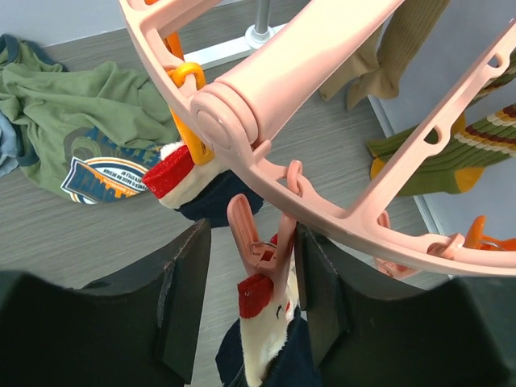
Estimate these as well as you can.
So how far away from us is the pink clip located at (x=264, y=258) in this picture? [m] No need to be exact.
0.15

